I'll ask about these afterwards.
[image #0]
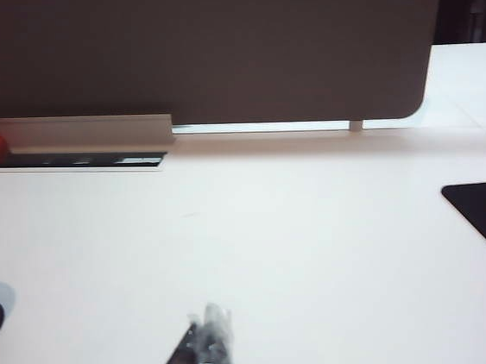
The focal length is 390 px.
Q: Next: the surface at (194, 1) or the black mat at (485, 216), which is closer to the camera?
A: The black mat at (485, 216)
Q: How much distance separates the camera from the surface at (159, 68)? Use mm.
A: 664 millimetres
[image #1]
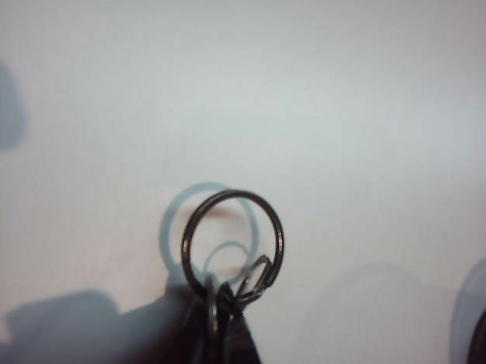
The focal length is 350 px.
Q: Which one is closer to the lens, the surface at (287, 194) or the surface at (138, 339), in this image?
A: The surface at (138, 339)
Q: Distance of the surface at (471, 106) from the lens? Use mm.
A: 190 millimetres
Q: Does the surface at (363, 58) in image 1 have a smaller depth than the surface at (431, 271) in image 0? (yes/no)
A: Yes
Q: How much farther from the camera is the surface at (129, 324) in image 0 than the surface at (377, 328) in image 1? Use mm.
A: 193 millimetres
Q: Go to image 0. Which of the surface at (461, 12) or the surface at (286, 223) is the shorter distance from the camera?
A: The surface at (286, 223)
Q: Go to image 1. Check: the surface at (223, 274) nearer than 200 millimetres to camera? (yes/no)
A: Yes
